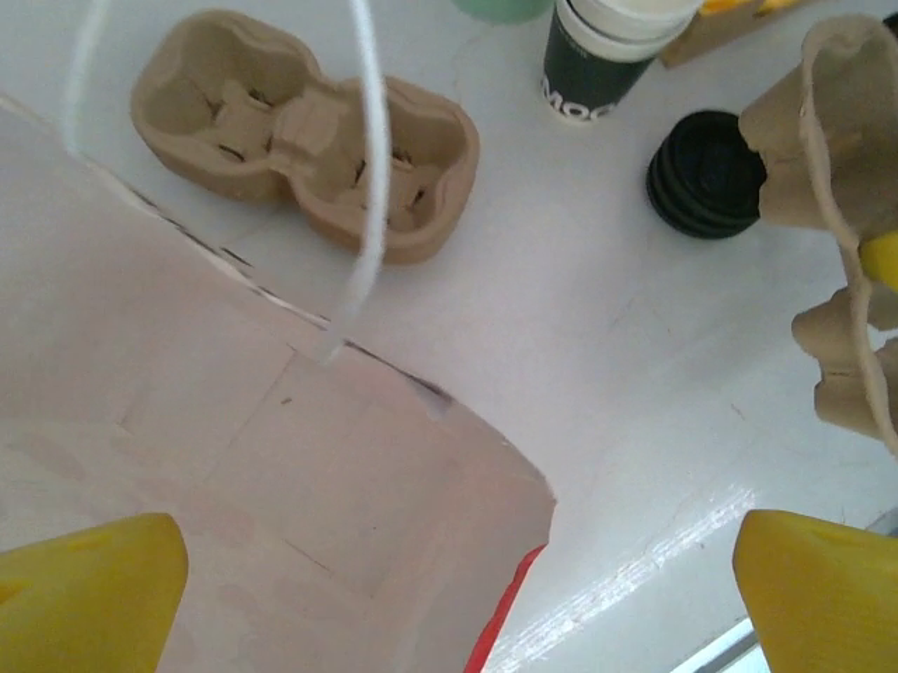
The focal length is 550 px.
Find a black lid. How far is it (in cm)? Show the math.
Pixel: (706, 174)
Edge pixels: (675, 126), (736, 233)
Size in the image = sqrt((736 - 675)**2 + (233 - 126)**2) = 123 px
Real size ~ 8.8 cm
Depth = focal length * real size / size in the image = 550 * 8.8 / 123 = 39.3 cm
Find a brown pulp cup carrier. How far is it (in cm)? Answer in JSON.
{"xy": [235, 105], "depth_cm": 38.0}
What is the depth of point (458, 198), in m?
0.34
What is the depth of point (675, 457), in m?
0.39
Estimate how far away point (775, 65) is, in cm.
45.6
